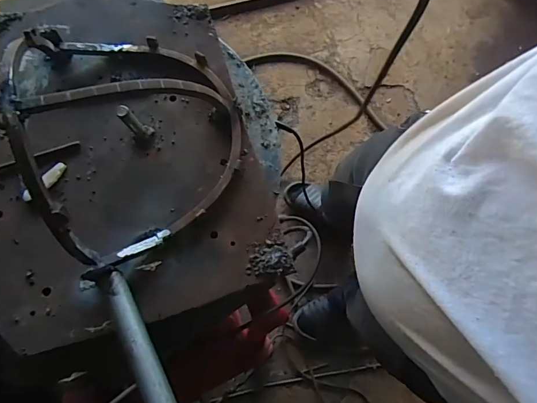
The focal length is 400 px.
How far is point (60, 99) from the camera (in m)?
0.322
